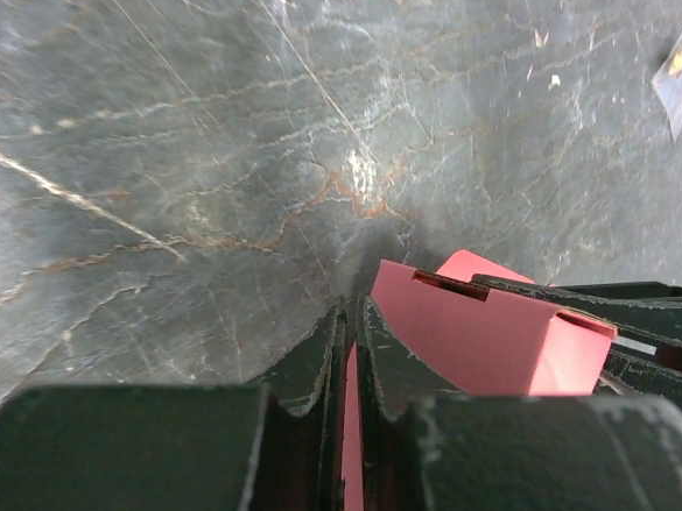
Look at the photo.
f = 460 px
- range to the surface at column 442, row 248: 8.4 in.
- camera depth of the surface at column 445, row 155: 8.0 in.
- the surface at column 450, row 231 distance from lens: 8.4 in.
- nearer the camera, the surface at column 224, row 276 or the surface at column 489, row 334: The surface at column 489, row 334.
